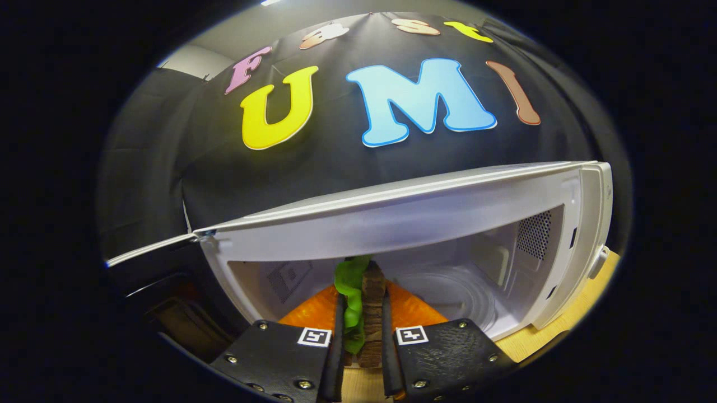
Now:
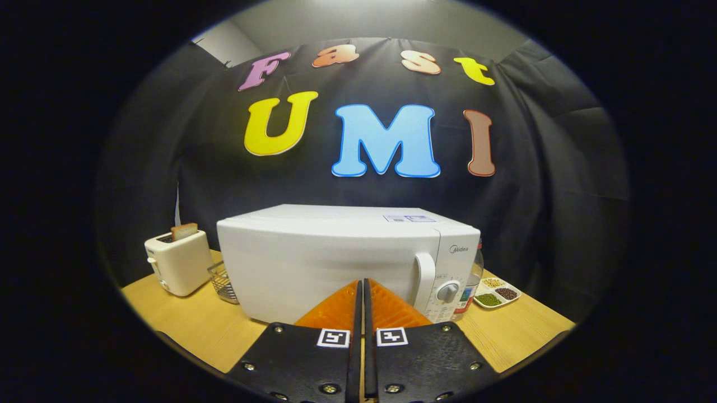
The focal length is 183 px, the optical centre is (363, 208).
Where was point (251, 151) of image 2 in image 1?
[253, 147]
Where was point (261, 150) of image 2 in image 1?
[266, 142]
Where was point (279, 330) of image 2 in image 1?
on the gripper
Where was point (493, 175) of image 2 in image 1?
[540, 124]
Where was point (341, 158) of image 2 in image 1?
[371, 125]
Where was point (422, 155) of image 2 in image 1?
[470, 104]
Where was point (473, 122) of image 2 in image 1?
[499, 71]
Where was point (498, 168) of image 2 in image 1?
[541, 116]
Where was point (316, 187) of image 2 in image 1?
[347, 169]
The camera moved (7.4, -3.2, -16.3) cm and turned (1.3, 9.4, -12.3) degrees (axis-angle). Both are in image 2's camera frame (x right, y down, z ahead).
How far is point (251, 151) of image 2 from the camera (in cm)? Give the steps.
In image 1: (253, 147)
Lens distortion: too large to triangulate
Depth: about 57.1 cm
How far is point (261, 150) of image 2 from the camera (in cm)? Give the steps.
In image 1: (266, 142)
Lens distortion: too large to triangulate
Depth: about 57.0 cm
